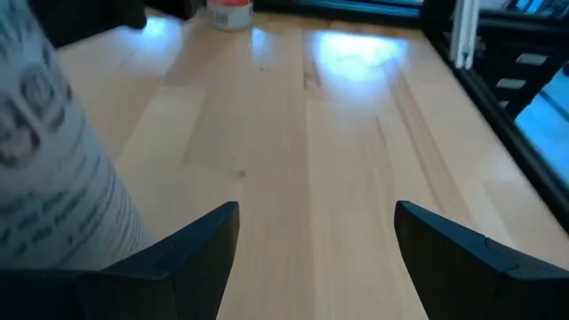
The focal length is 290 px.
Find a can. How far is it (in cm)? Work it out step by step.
Position in the image: (229, 12)
Edge pixels: (208, 15), (252, 15)
Apparent size = 252 − 208 = 44 px
Real size ≈ 5.5 cm
Distance = focal length × real size ÷ apparent size = 290 × 5.5 ÷ 44 = 36.2 cm
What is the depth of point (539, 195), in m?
0.233
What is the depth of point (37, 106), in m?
0.074
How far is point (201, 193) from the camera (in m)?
0.198
